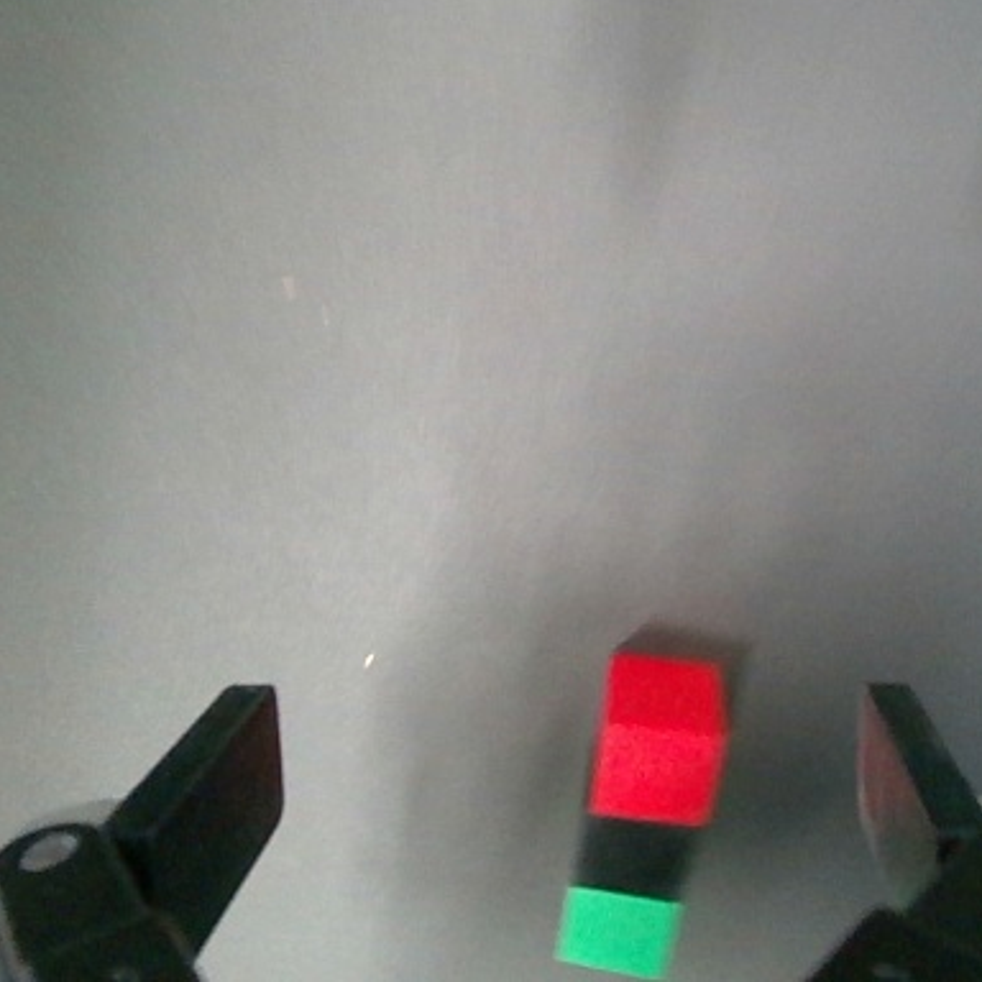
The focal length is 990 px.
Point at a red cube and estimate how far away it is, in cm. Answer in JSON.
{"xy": [663, 740], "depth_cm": 28.1}
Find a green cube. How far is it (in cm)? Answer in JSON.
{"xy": [617, 932], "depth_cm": 29.1}
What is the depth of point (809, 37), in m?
0.252
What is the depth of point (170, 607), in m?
0.322
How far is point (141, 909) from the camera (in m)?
0.090
